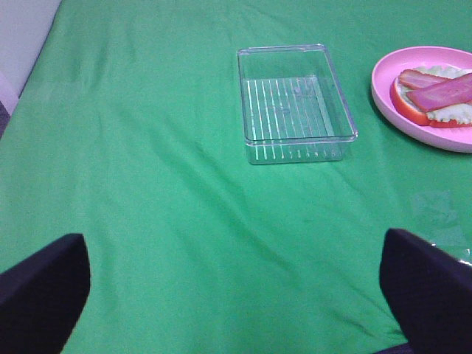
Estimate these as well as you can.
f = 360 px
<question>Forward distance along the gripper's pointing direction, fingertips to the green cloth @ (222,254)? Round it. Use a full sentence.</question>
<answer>To be level with the green cloth @ (222,254), the gripper must still advance 9 inches.</answer>
